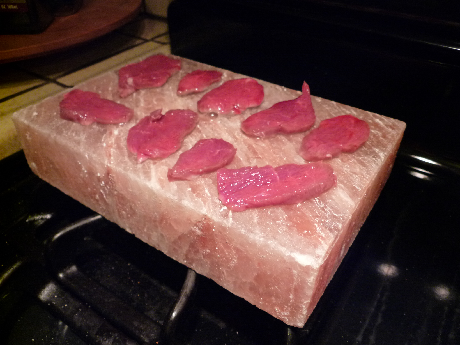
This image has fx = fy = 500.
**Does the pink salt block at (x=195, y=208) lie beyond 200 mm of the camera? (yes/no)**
yes

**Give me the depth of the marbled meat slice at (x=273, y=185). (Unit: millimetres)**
Maybe 361 mm.

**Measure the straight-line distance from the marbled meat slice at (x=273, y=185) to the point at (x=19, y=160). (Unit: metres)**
Somewhere around 0.263 m.

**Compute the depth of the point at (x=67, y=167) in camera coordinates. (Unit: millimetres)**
Roughly 425 mm from the viewpoint.

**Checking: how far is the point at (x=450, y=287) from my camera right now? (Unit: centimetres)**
The camera is 40.0 cm from the point at (x=450, y=287).

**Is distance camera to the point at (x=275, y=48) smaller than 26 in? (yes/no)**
yes

